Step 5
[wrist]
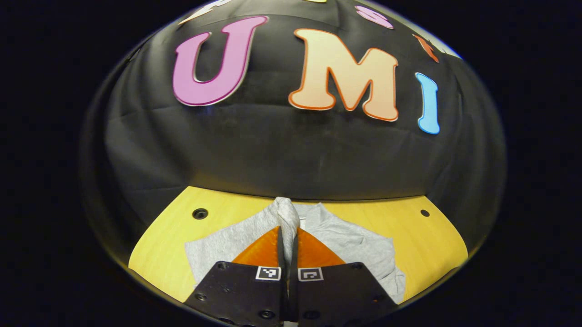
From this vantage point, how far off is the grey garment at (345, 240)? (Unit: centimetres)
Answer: approx. 29.6 cm
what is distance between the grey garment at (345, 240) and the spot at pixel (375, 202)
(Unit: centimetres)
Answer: approx. 27.0 cm
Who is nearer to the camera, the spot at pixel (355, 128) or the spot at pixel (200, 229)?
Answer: the spot at pixel (200, 229)
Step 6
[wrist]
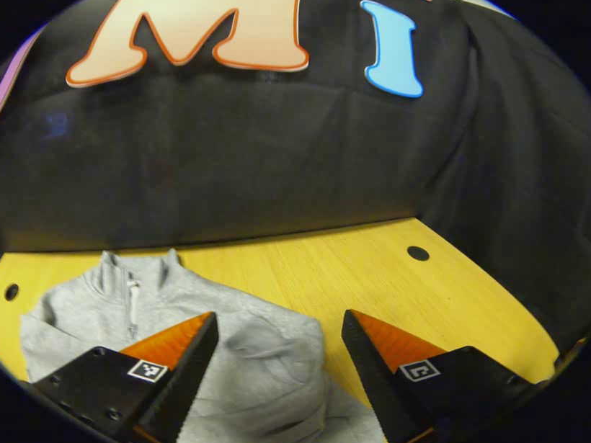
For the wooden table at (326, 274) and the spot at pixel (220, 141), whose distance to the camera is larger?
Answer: the wooden table at (326, 274)
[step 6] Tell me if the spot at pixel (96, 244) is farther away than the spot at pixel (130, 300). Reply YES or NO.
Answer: YES
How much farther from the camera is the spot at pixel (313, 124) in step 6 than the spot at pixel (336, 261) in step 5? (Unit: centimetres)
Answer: 26.5 cm
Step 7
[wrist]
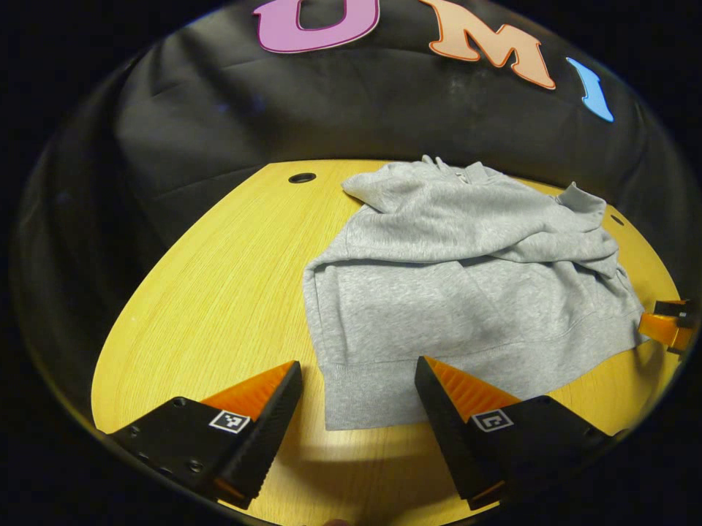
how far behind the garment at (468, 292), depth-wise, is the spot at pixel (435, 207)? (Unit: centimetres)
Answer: approx. 3.2 cm
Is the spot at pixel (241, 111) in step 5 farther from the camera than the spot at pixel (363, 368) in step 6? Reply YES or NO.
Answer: YES
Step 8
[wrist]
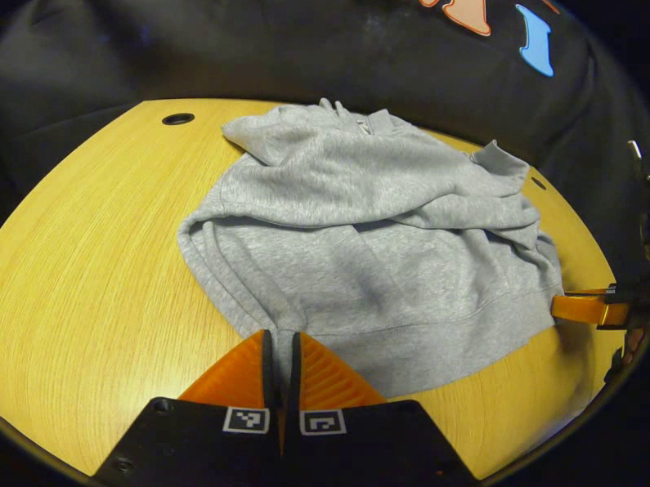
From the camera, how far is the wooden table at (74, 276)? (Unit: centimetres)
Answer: approx. 12.9 cm
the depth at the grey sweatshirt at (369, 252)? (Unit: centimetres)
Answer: approx. 18.5 cm
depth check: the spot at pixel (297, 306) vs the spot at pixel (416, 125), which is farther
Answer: the spot at pixel (416, 125)
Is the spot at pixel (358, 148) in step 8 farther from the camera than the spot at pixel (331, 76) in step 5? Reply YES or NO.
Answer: NO
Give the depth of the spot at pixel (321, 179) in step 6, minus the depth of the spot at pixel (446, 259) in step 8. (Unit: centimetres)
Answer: 19.7 cm
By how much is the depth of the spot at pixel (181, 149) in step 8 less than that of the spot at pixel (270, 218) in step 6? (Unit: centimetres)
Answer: 14.2 cm
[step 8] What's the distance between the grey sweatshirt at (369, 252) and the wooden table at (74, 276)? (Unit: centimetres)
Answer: approx. 22.7 cm
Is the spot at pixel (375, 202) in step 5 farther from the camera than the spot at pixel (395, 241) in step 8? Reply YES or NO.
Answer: YES
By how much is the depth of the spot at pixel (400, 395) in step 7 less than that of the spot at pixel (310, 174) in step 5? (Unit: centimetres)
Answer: 33.3 cm
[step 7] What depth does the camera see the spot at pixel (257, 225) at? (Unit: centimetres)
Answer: approx. 29.8 cm
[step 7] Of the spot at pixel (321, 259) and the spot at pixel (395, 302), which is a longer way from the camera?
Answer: the spot at pixel (321, 259)
